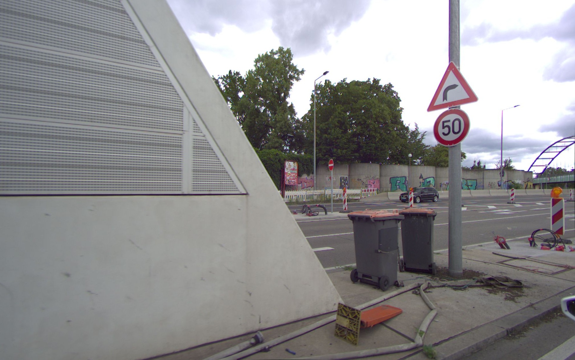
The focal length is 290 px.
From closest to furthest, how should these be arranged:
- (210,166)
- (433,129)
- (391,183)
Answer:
(210,166)
(433,129)
(391,183)

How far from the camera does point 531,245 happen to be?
7.34m

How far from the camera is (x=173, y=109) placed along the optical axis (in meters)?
2.54

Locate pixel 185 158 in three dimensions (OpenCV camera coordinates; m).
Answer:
(-0.91, -0.20, 2.58)

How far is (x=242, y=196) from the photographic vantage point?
2836 mm

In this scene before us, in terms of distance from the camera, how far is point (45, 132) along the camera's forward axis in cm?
210

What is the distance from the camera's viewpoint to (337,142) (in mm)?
34650

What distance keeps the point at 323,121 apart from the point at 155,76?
3506 cm

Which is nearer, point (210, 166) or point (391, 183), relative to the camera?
point (210, 166)

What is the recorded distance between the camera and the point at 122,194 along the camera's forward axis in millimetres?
2368

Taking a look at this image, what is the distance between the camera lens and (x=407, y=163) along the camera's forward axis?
42494 mm

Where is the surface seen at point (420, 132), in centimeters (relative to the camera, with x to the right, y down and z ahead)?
(1973, -717, 4439)

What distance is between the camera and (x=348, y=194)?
96.1ft

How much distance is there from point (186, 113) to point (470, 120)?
13.8 ft

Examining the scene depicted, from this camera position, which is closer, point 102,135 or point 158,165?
point 102,135

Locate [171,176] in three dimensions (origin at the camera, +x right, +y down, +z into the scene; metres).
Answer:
(-1.01, -0.05, 2.52)

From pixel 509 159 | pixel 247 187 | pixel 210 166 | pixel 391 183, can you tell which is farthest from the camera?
pixel 509 159

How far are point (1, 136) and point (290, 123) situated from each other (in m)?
38.3

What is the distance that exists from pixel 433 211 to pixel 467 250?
10831 millimetres

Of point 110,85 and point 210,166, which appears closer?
point 110,85

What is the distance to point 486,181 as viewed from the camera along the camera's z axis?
151 feet

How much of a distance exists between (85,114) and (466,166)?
59.3 meters

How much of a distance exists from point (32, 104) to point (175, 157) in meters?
0.99
